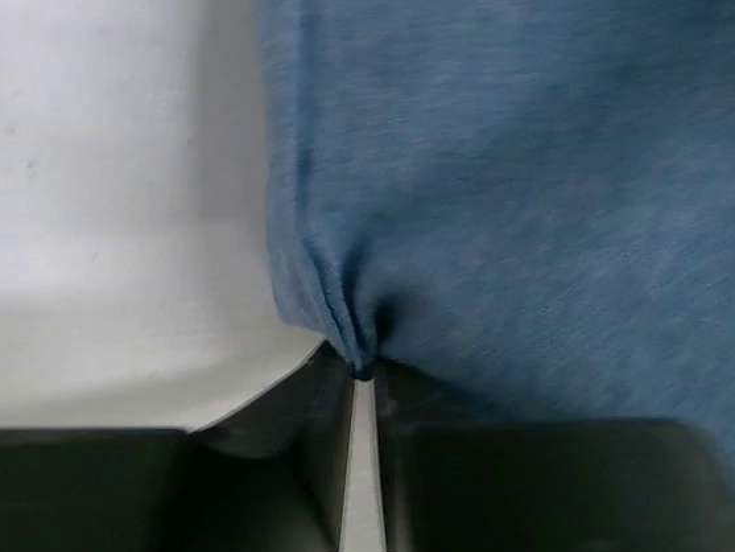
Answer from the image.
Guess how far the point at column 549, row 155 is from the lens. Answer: 167 mm.
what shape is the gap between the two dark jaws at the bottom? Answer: It's a narrow, roughly vertical strip.
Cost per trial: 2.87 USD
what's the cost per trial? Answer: The cost per trial is 2.87 USD.
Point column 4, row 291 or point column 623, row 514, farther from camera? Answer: That would be point column 4, row 291.
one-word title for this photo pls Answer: Fabric
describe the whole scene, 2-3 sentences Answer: A piece of blue fabric with a seam along its left edge lies over a pale surface. Two dark gripper jaws at the bottom of the view meet the fabric's lower left corner, where it is bunched up. The jaws look blurry and the pale surface has soft shadows on it.
